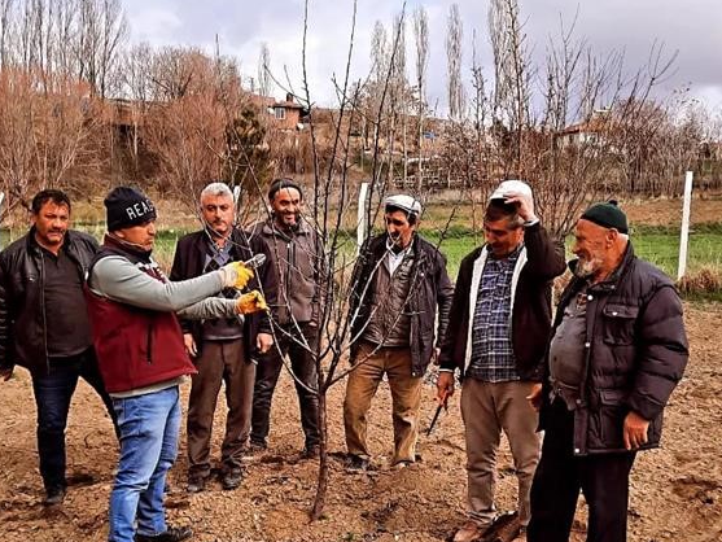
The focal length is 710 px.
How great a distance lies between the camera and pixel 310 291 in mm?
4495

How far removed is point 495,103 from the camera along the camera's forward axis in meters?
6.56

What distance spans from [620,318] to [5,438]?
4.34 m

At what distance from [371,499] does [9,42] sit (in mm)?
33365

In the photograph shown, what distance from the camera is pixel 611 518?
9.35 feet

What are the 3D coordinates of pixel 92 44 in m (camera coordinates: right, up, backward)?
(-12.88, 10.85, -33.68)

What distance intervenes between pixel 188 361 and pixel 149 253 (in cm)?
51

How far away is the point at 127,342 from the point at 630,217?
19.9 meters

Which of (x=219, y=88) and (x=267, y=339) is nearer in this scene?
(x=219, y=88)

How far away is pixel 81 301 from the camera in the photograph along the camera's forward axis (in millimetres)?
3830

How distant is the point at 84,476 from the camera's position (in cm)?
434

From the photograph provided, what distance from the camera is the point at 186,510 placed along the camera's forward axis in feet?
12.1

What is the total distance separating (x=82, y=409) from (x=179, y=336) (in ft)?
10.6

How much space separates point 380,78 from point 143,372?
1926mm

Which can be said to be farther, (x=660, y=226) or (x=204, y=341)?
(x=660, y=226)

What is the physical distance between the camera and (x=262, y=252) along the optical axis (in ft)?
13.8

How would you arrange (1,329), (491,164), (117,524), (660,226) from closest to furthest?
(117,524) → (1,329) → (491,164) → (660,226)

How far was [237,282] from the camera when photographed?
9.59 feet

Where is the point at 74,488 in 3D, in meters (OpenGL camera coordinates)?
(-1.73, -1.31, -4.15)

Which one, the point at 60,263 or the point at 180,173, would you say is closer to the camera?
the point at 60,263

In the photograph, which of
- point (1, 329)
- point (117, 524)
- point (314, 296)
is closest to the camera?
point (117, 524)

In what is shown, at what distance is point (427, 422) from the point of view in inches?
214

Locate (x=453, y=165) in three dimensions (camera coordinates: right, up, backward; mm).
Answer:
(1108, 1278, -8747)
